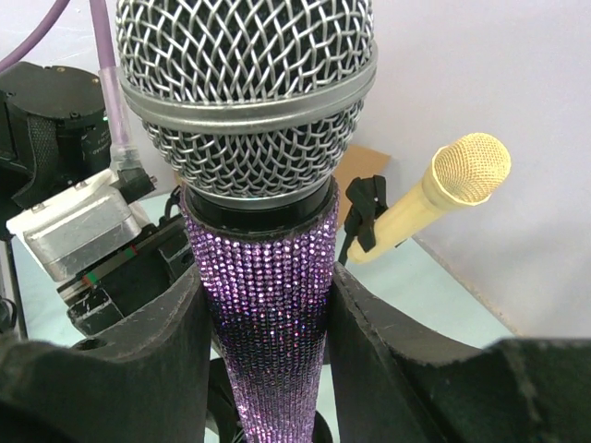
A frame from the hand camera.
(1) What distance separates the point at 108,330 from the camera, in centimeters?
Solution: The camera is 8.1 cm from the point at 108,330.
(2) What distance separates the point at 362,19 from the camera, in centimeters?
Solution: The camera is 7.1 cm from the point at 362,19.
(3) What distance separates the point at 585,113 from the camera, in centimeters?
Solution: The camera is 54.4 cm from the point at 585,113.
